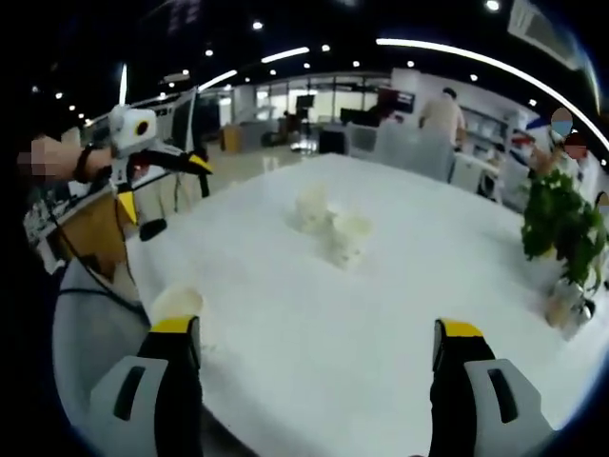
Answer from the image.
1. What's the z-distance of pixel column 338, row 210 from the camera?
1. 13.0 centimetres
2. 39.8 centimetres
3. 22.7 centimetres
2.
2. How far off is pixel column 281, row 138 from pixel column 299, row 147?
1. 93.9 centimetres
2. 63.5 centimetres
2.
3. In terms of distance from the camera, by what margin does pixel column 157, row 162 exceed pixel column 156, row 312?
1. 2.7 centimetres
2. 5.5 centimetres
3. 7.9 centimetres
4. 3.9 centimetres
3.
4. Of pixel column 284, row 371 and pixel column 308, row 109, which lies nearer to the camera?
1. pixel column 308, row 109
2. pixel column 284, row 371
2.
